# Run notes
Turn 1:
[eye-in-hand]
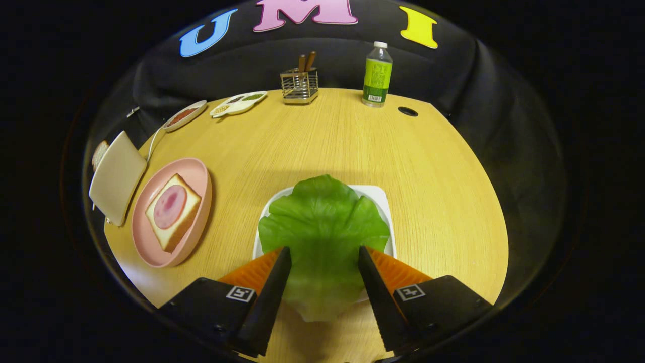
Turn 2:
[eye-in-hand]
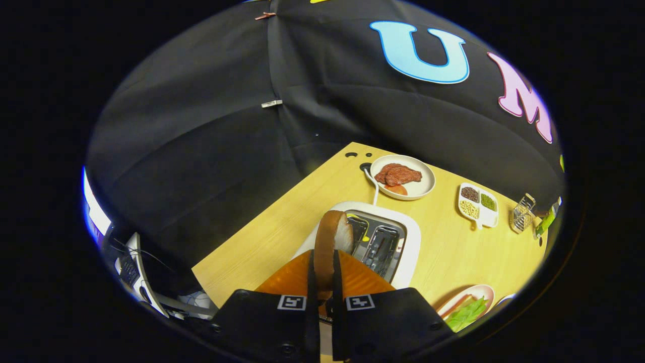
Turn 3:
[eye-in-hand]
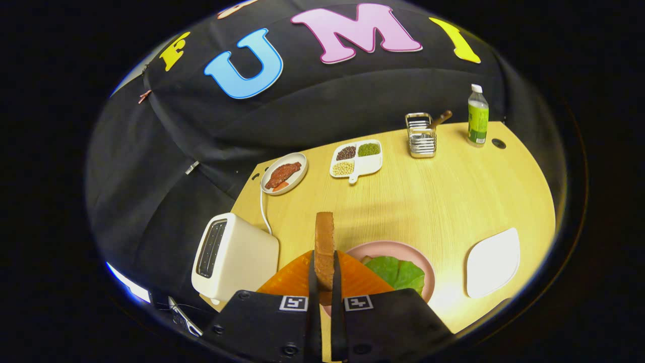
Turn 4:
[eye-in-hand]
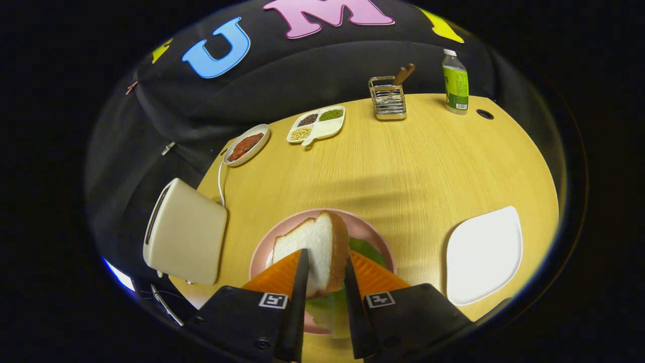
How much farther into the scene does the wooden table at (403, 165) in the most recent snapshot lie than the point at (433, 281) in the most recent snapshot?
The depth of the wooden table at (403, 165) in the most recent snapshot minus the depth of the point at (433, 281) in the most recent snapshot comes out to 12.4 cm.

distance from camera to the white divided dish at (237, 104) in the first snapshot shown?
In camera coordinates, the white divided dish at (237, 104) in the first snapshot shown has a depth of 37.1 cm.

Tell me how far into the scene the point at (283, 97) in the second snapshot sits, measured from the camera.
The point at (283, 97) in the second snapshot has a depth from the camera of 66.6 cm.

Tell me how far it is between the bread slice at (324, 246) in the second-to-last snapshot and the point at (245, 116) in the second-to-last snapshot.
The bread slice at (324, 246) in the second-to-last snapshot and the point at (245, 116) in the second-to-last snapshot sit about 73.1 cm from each other.

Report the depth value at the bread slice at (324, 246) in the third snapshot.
Looking through the camera, the bread slice at (324, 246) in the third snapshot is about 11.4 cm away.

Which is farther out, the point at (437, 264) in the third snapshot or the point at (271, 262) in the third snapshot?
Of the point at (437, 264) in the third snapshot and the point at (271, 262) in the third snapshot, the one farther from the camera is the point at (271, 262) in the third snapshot.

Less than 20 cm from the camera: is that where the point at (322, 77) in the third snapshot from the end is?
nope

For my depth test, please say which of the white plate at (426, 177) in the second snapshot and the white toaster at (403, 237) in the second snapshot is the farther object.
Looking at the white plate at (426, 177) in the second snapshot and the white toaster at (403, 237) in the second snapshot, the one further back is the white plate.

